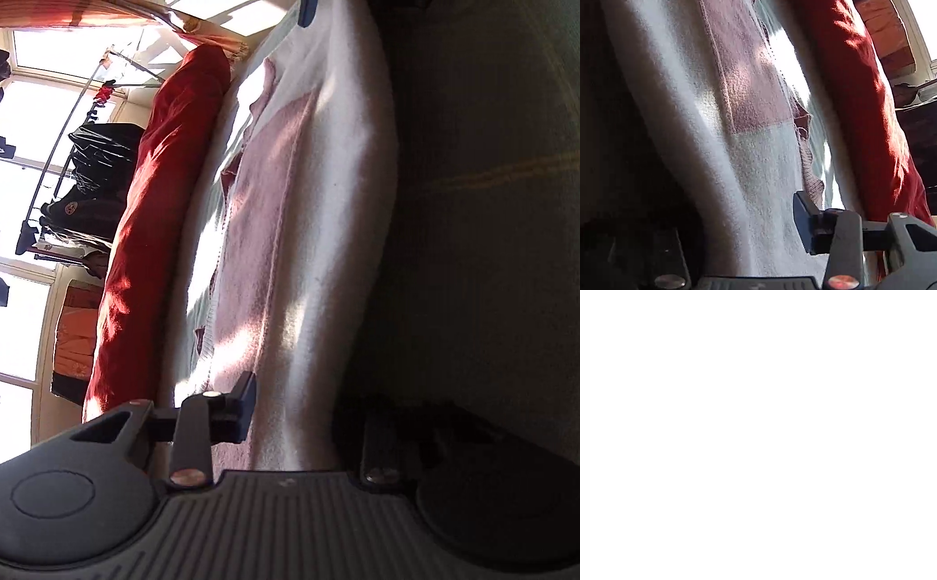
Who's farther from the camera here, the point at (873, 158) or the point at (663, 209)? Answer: Farther: the point at (873, 158)
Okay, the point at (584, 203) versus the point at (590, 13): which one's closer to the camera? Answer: That's the point at (584, 203).
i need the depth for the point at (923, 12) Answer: Roughly 1985mm.
